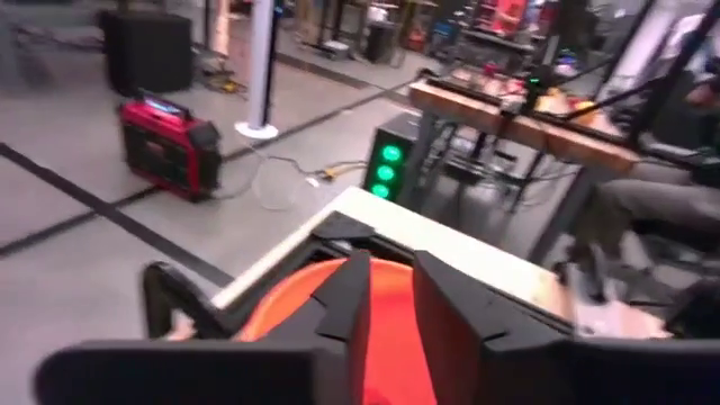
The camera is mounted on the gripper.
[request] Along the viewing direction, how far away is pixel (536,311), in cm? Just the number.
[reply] 39.4
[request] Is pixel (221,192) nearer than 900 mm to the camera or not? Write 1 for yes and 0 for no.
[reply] 0
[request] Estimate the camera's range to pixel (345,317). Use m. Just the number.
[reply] 0.066
